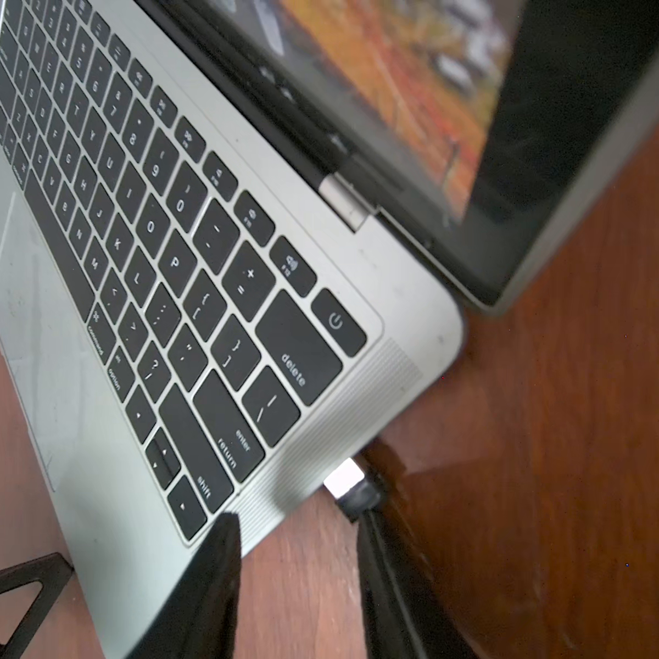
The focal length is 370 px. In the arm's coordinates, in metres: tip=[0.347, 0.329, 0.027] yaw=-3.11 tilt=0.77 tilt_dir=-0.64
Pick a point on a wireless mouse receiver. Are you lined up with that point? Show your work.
Wireless mouse receiver: at (351, 481)
Where the gripper would land, going straight down: (335, 517)
Gap right in the image ≈ 0.007 m
Gap up in the image ≈ 0.013 m
Image right, in the arm's axes = (cos(yaw), sin(yaw)) = (cos(-3.11), sin(-3.11)) = (-1.000, -0.032)
Image up, in the arm's axes = (-sin(yaw), cos(yaw)) = (0.032, -1.000)
Move = gap right × image right + gap up × image up = 0.007 × (-1.000, -0.032) + 0.013 × (0.032, -1.000) = (-0.007, -0.013) m
New position = tip + move = (0.347, 0.329) + (-0.007, -0.013) = (0.340, 0.316) m
Distance to move = √((-0.007)² + (-0.013)²) = 0.015 m
Lined up (within 0.02 m)? 0.015 < 0.02, so yes
